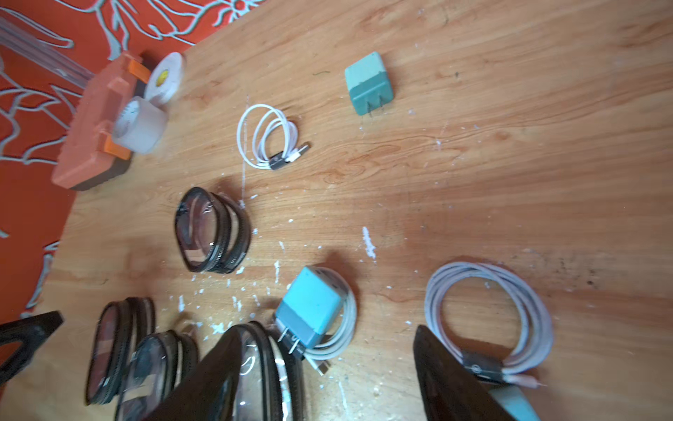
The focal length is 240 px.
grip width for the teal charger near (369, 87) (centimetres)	4.0
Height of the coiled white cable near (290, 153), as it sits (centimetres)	2.7
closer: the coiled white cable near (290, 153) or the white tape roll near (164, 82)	coiled white cable
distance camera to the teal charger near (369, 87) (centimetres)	23.1
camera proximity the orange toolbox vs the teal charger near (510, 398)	teal charger
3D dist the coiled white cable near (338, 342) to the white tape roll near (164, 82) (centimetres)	59.1
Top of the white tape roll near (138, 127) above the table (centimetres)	4.5
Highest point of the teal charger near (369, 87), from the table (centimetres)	2.7
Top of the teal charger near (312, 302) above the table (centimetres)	3.5
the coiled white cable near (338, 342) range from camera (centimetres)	19.3
